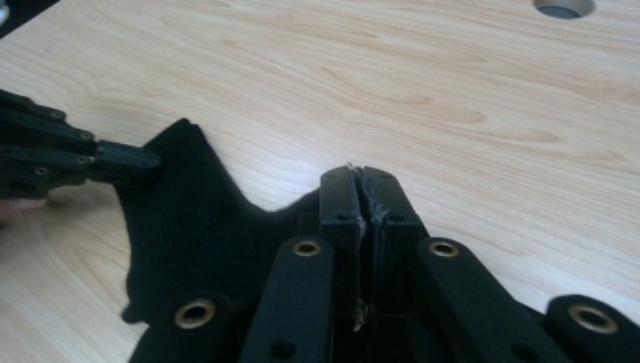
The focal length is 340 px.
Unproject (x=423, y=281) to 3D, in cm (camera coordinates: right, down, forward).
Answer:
(2.1, 2.0, 6.8)

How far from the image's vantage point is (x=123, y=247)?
0.743ft

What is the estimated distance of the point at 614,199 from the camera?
0.670 ft

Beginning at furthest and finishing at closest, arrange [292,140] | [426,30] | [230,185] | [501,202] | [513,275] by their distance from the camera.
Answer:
[426,30], [292,140], [230,185], [501,202], [513,275]

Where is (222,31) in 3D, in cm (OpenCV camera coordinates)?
(-10.2, -15.6, 35.1)

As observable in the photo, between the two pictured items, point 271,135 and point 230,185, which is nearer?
point 230,185

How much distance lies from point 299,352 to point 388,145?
0.212 metres

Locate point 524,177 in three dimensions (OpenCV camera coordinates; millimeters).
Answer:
(134, -3, 219)

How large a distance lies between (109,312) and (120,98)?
0.199 m

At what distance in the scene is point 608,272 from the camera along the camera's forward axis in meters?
0.183

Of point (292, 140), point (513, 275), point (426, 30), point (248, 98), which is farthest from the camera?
point (426, 30)

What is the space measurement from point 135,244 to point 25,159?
77 millimetres

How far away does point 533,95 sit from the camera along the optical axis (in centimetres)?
25.5

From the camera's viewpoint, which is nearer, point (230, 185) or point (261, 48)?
point (230, 185)

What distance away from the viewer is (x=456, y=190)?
0.220m

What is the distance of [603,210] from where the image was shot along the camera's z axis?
0.201 m

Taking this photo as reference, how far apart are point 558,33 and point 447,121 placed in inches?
5.74

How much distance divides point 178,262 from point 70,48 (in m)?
0.315

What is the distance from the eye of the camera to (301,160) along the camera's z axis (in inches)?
9.77

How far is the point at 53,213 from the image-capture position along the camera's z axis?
249mm

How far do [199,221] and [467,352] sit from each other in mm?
200

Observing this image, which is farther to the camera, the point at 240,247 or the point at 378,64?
the point at 378,64

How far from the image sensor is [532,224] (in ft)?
0.663
